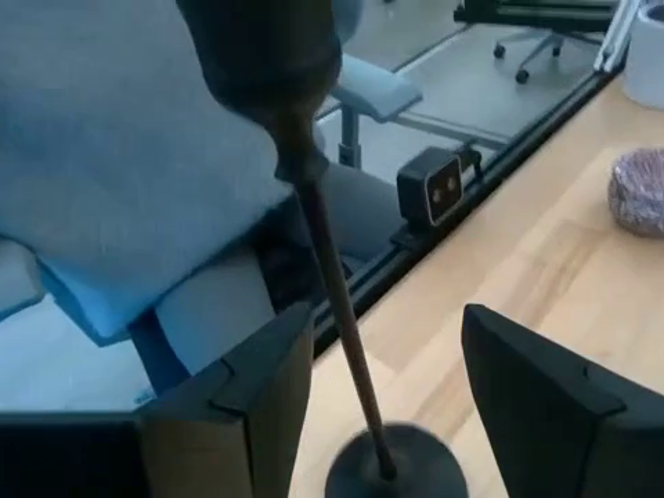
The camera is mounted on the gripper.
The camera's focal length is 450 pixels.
[request] How far off is point (558, 287) from whoever took this picture? In inches, please. A rough figure will do. Tell me briefly.
[reply] From the lens, point (558, 287) is about 11 inches away.
[request] Say which is nearer to the lens: point (412, 206) or point (42, 248). Tell me briefly.
[reply] Checking point (412, 206) against point (42, 248), the one with less depth is point (412, 206).
[request] Measure how far point (412, 206) and point (599, 22) are from each other. In inches, please. A rough figure will do. Tell me briefly.
[reply] The segment joining point (412, 206) and point (599, 22) has a length of 18 inches.
[request] Need depth of point (390, 411) from the camera. In inches, please. A rough figure will do. Tell me briefly.
[reply] In camera coordinates, point (390, 411) has a depth of 10 inches.
[request] Depth of point (168, 82) from the viewer? In inches, please. A rough figure will do. Tell me briefly.
[reply] Measured from the camera, point (168, 82) is 22 inches away.
